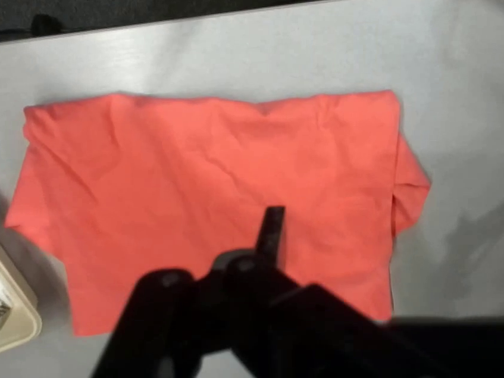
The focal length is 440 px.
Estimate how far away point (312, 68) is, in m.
0.464
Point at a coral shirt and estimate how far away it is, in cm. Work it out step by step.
Location: (214, 181)
Endpoints: (5, 220), (426, 197)
Span in pixels = √((426 - 5)² + (220 - 197)²) = 422 px
True span ≈ 48.2 cm
Depth = focal length × true span / span in pixels = 440 × 48.2 / 422 = 50.3 cm
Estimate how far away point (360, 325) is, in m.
0.087
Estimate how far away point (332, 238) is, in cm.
52.8
